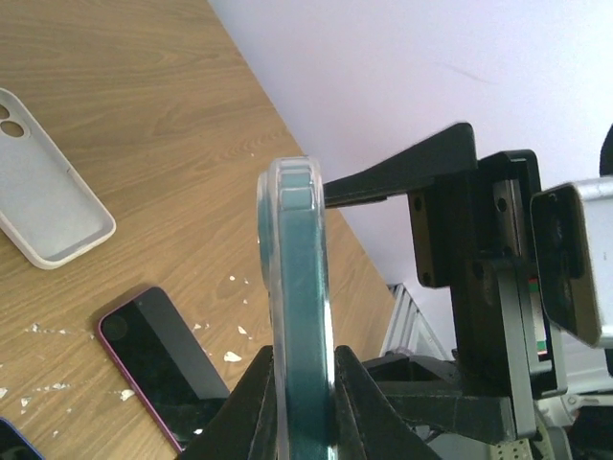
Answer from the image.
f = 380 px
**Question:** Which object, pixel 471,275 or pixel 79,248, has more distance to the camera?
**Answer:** Pixel 79,248.

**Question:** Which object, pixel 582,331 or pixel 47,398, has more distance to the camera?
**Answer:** Pixel 47,398.

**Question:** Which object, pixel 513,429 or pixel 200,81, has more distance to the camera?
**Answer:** Pixel 200,81.

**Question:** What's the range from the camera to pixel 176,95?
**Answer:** 498 mm.

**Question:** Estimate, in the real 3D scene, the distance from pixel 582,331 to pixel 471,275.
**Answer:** 53 mm.

